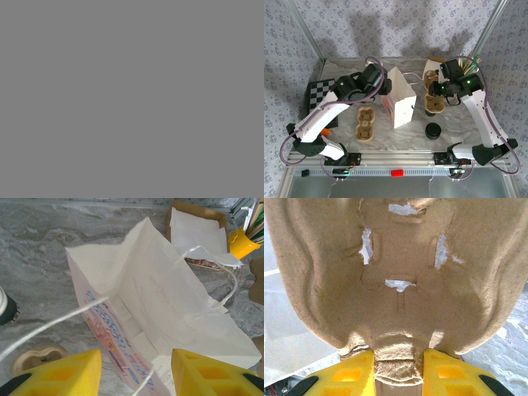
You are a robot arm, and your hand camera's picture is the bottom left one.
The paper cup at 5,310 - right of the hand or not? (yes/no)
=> no
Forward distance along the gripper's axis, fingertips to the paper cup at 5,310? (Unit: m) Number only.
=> 0.209
